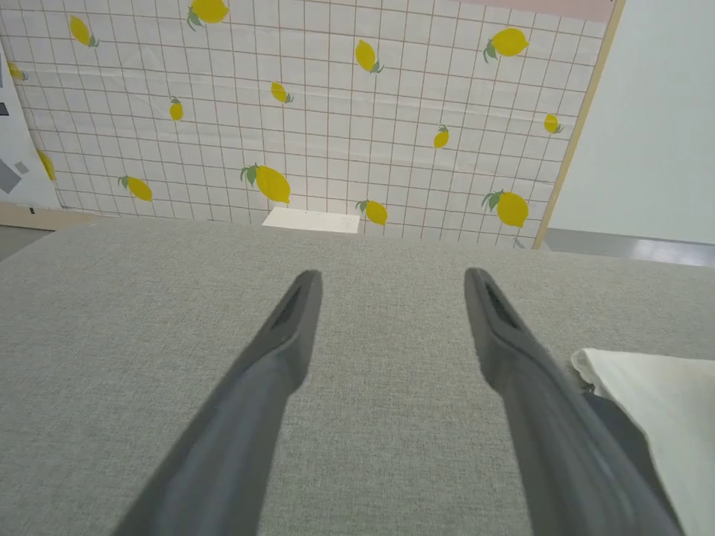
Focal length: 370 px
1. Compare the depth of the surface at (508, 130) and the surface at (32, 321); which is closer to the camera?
The surface at (32, 321)
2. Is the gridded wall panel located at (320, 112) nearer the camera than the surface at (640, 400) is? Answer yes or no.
No
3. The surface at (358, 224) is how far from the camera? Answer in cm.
90.5 cm
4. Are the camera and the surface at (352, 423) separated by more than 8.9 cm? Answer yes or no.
Yes
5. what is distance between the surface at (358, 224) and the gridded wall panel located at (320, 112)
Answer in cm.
27.0 cm
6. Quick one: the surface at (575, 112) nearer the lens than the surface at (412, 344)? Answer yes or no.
No
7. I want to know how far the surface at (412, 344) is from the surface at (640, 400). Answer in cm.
15.1 cm
